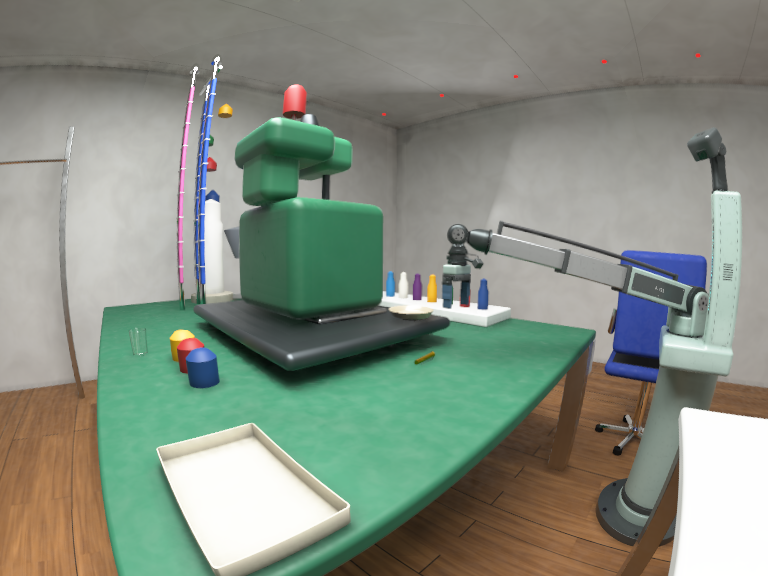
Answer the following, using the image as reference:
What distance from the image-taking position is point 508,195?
375.3 centimetres

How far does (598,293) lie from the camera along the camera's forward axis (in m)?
3.102

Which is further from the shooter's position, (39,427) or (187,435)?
(39,427)

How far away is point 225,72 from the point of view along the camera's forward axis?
274.6cm

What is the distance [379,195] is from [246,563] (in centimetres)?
476.1

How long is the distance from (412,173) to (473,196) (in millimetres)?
1091

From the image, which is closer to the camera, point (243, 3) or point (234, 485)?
point (234, 485)

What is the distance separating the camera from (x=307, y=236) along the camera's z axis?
1.091 metres

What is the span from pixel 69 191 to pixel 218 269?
178.8 centimetres

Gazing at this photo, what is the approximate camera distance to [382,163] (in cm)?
473.0

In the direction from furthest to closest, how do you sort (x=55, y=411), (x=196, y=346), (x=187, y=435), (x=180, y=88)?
(x=180, y=88) > (x=55, y=411) > (x=196, y=346) > (x=187, y=435)

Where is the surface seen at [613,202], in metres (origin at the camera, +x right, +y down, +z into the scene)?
(2.361, -0.879, 2.890)

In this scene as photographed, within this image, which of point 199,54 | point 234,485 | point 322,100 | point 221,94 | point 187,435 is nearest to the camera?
point 234,485

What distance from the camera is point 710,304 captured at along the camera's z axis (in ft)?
2.459

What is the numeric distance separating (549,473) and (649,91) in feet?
12.042

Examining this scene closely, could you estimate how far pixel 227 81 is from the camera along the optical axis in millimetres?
2948

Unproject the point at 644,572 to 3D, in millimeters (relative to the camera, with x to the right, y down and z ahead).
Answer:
(988, 1079, 691)

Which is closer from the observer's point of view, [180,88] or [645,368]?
[645,368]

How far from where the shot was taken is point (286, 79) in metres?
3.096

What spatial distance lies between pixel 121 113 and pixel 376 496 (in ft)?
11.902

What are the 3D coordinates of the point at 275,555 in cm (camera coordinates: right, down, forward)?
(-12.8, 31.5, 30.2)

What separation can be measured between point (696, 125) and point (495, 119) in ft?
7.935

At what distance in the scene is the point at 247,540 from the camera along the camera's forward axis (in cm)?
33.0
